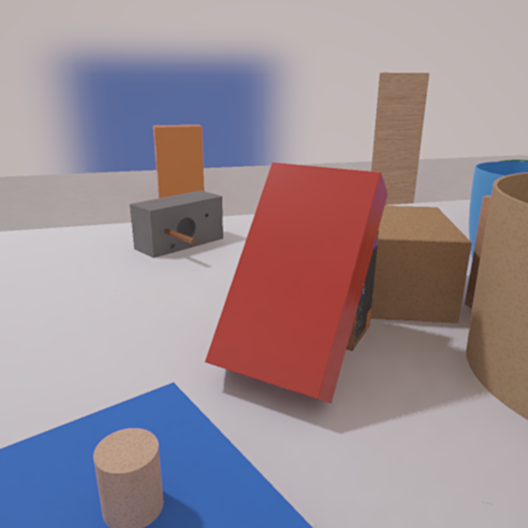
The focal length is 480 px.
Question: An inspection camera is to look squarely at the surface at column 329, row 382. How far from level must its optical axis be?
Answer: 0°

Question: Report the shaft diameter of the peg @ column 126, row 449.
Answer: 21 mm

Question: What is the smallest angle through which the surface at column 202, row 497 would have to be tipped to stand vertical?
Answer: 90°

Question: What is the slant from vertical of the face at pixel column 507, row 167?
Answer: 0°

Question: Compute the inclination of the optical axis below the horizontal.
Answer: 21°

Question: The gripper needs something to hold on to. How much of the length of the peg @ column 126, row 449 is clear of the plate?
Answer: 26 mm

